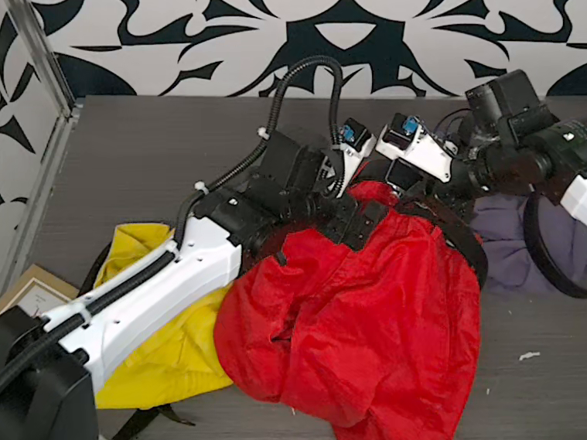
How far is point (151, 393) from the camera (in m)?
0.801
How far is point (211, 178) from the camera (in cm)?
63.2
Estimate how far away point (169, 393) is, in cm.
81.1
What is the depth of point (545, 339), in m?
0.940
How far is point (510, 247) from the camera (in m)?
0.960
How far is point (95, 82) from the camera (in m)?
1.227
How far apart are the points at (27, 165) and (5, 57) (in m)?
0.221
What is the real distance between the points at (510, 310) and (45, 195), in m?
0.872
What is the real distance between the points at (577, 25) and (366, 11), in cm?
41.2
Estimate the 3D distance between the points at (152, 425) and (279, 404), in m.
0.210
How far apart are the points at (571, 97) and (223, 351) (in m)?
0.912
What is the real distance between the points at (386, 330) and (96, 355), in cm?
39.3
